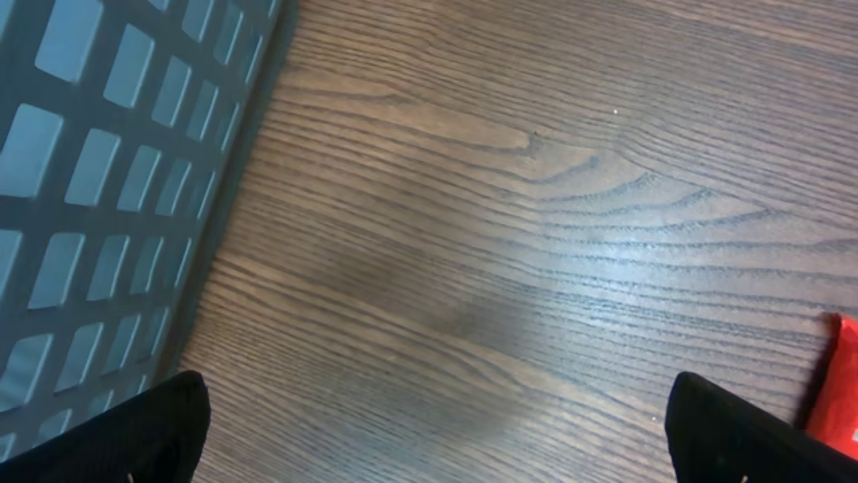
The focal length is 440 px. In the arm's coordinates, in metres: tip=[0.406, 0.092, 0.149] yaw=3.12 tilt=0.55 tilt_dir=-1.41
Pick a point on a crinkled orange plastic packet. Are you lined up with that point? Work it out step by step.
Crinkled orange plastic packet: at (833, 424)
Where the gripper would land: (458, 323)
Error right in the image ≈ 0.184 m
Error up in the image ≈ -0.043 m
Image right, in the arm's axes = (cos(yaw), sin(yaw)) = (cos(3.12), sin(3.12)) = (-1.000, 0.022)
Image up, in the arm's axes = (-sin(yaw), cos(yaw)) = (-0.022, -1.000)
Move = error right × image right + error up × image up = 0.184 × (-1.000, 0.022) + (-0.043) × (-0.022, -1.000) = (-0.183, 0.047) m
Target = tip + move = (0.406, 0.092) + (-0.183, 0.047) = (0.223, 0.139) m
Distance to move = √((-0.183)² + 0.047²) = 0.189 m
Lined up (within 0.02 m)? 0.189 ≥ 0.02, so no
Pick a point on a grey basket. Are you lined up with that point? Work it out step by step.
Grey basket: at (138, 75)
Where the gripper would land: (458, 323)
Error right in the image ≈ -0.107 m
Error up in the image ≈ 0.096 m
Image right, in the arm's axes = (cos(yaw), sin(yaw)) = (cos(3.12), sin(3.12)) = (-1.000, 0.022)
Image up, in the arm's axes = (-sin(yaw), cos(yaw)) = (-0.022, -1.000)
Move = error right × image right + error up × image up = -0.107 × (-1.000, 0.022) + 0.096 × (-0.022, -1.000) = (0.105, -0.098) m
Target = tip + move = (0.406, 0.092) + (0.105, -0.098) = (0.511, -0.006) m
Distance to move = √(0.105² + (-0.098)²) = 0.144 m
Lined up (within 0.02 m)? 0.144 ≥ 0.02, so no
